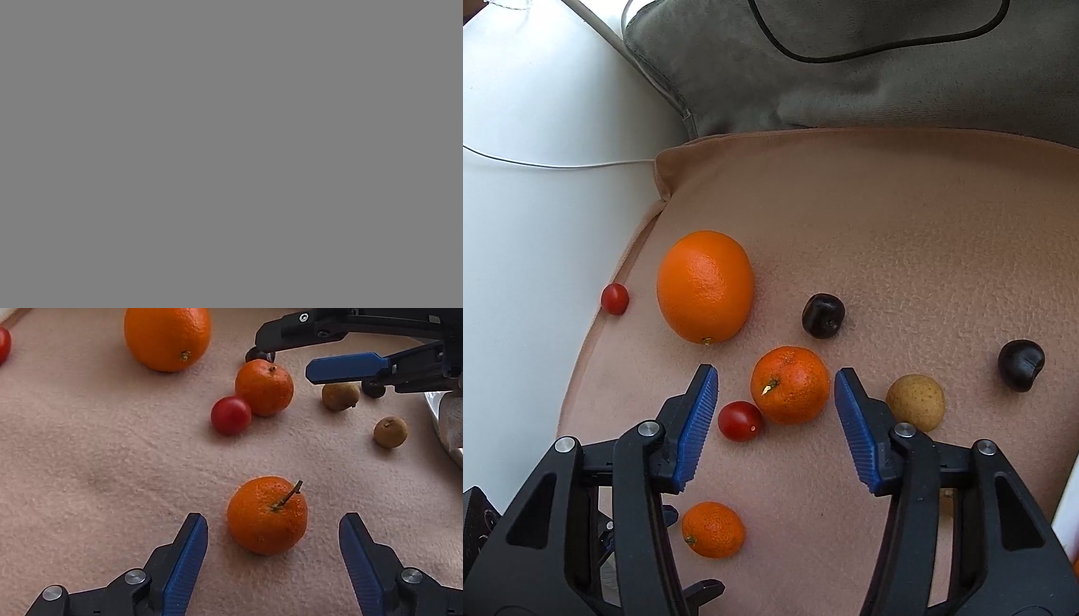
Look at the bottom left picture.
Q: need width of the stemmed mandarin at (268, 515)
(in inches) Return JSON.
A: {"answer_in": 1.4}
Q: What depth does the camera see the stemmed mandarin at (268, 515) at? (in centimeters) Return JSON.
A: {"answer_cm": 12.1}
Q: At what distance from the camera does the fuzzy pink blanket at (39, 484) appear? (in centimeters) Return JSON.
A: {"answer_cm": 11.4}
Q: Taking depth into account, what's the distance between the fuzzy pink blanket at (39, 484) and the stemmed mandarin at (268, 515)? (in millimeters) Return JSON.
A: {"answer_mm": 117}
